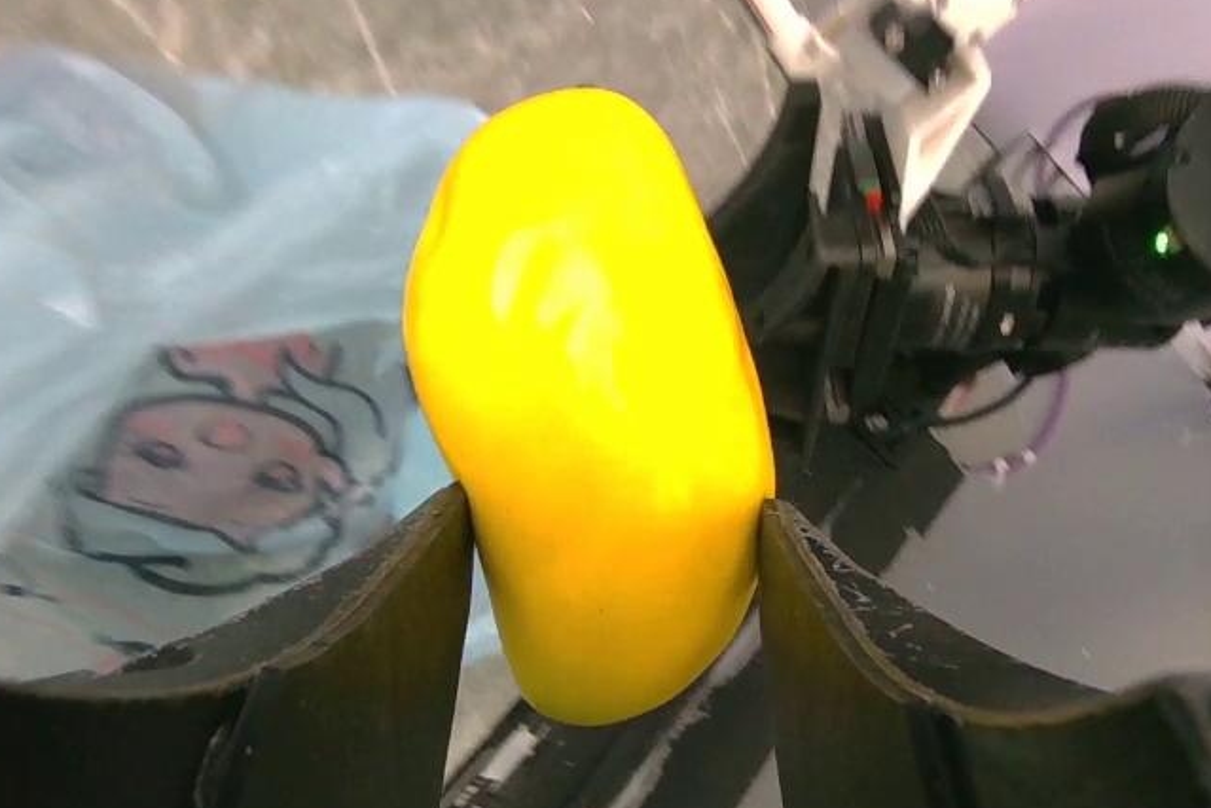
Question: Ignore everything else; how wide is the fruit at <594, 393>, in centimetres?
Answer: 5.8 centimetres or so.

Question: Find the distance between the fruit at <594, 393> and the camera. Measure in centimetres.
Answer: 13.3 centimetres.

